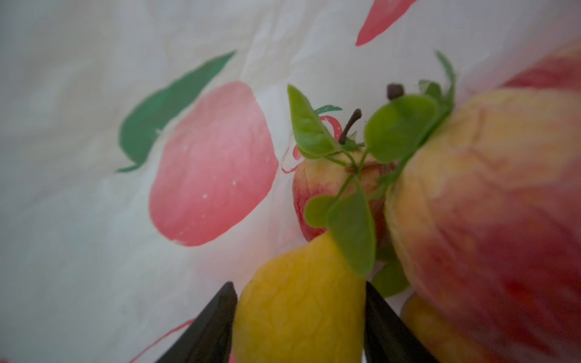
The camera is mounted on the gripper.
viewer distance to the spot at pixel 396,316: 7 centimeters
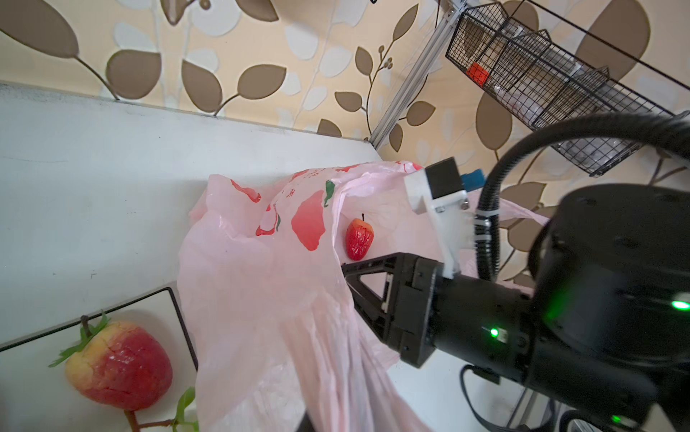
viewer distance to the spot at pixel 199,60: 46 centimeters
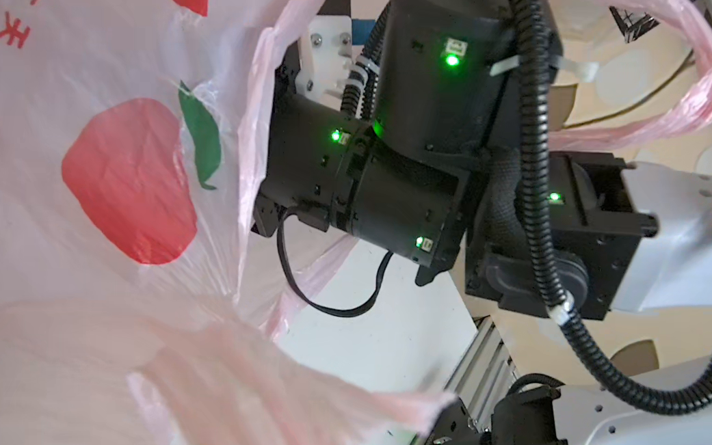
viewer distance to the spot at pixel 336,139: 22 centimeters
